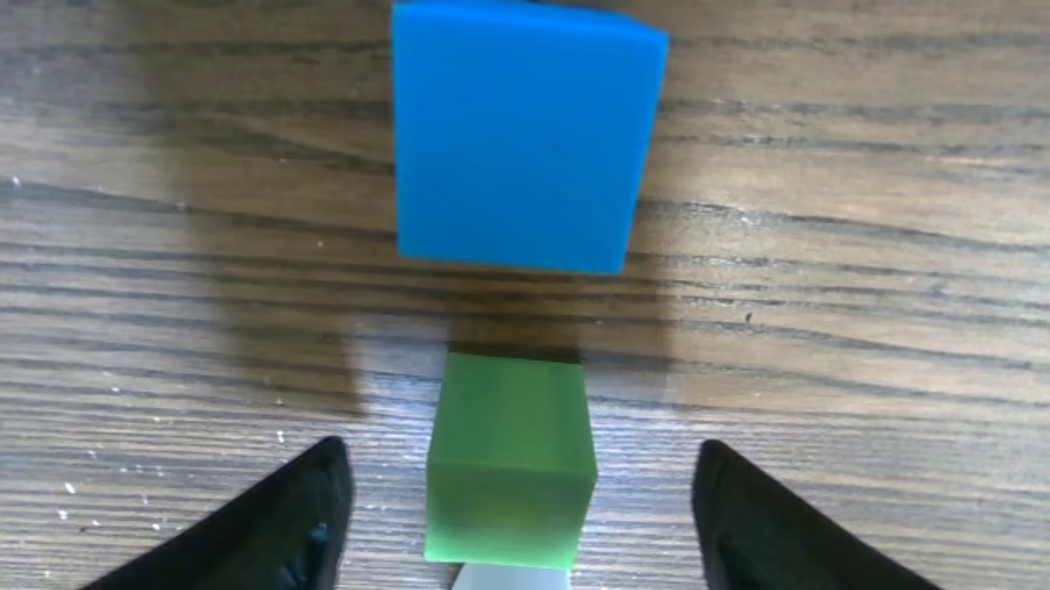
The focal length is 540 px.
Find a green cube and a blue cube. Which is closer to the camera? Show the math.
Green cube: at (512, 466), depth ≈ 8.0 cm
Blue cube: at (527, 79), depth ≈ 5.2 cm
Comparison: 5.2 < 8.0
Closer: blue cube
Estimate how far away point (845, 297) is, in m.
0.10
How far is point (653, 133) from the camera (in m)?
0.08
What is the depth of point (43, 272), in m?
0.09
